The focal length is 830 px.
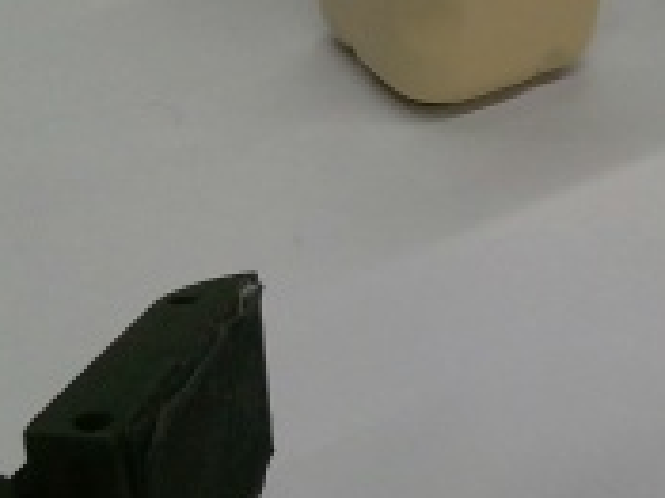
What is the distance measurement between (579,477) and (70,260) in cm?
15.1

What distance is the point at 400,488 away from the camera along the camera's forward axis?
0.596 feet

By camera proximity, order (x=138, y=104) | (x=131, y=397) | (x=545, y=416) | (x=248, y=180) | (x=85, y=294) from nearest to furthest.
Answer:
(x=131, y=397), (x=545, y=416), (x=85, y=294), (x=248, y=180), (x=138, y=104)

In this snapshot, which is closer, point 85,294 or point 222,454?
point 222,454

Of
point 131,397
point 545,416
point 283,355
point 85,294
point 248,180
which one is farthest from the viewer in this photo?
point 248,180

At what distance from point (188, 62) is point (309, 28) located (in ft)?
0.160

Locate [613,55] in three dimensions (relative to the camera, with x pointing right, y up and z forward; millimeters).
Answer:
(109, 75, 311)

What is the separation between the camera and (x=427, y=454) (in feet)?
0.614

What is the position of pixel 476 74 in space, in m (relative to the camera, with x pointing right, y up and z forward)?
(0.048, 0.057, 0.274)

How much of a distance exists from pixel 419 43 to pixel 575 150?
6.1 cm

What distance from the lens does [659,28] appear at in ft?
1.063

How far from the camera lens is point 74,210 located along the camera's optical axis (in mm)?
260

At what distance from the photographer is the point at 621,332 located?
0.688 ft

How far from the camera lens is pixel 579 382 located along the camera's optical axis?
19.9cm

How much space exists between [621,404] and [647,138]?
11.6cm

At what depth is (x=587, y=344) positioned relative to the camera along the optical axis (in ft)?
0.681

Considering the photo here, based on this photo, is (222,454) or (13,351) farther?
(13,351)

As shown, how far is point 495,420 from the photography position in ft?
0.632

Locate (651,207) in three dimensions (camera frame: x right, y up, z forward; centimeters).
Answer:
(9.9, 1.4, 24.6)

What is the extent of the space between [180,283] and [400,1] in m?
0.109

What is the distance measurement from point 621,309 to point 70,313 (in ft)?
0.480

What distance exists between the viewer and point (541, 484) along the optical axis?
0.586ft

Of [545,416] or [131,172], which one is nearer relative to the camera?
[545,416]
